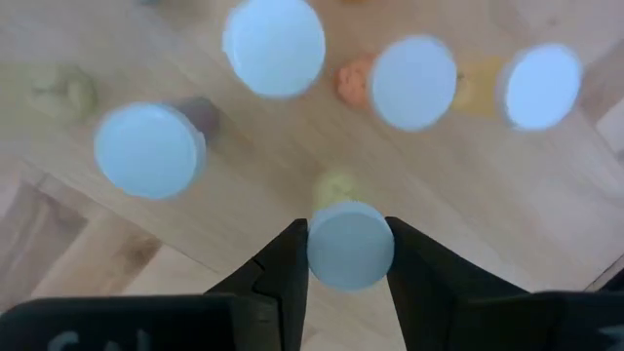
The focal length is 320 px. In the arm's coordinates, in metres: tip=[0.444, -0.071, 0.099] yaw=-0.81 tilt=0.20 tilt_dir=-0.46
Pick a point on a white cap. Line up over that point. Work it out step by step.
White cap: at (348, 243)
Going straight down, the gripper lands at: (344, 233)
Error right in the picture: about -0.004 m
Error up in the picture: about 0.006 m, after correcting for the viewing angle (in raw pixels, the point is below the landing spot)
Picture right, in the arm's axes = (cos(yaw), sin(yaw)) = (cos(-0.81), sin(-0.81)) = (0.689, -0.724)
Picture up, in the arm's axes = (-sin(yaw), cos(yaw)) = (0.724, 0.689)
Move = error right * picture right + error up * picture up = -0.004 * (0.689, -0.724) + 0.006 * (0.724, 0.689) = (0.002, 0.007) m
Goal = tip + move = (0.444, -0.071) + (0.002, 0.007) = (0.446, -0.064) m
Distance to move = sqrt(0.002^2 + 0.007^2) = 0.007 m
Lined up to begin with (within 0.02 m)? 0.007 < 0.02, so yes
